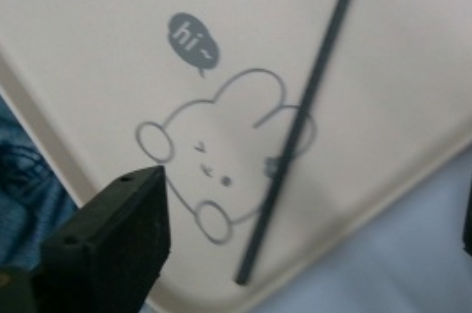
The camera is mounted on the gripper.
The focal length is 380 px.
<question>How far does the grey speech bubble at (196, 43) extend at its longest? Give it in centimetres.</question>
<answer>3.2 centimetres</answer>
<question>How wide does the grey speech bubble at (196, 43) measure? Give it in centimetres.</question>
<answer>1.8 centimetres</answer>
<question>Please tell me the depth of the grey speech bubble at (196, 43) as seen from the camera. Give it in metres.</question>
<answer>0.181 metres</answer>
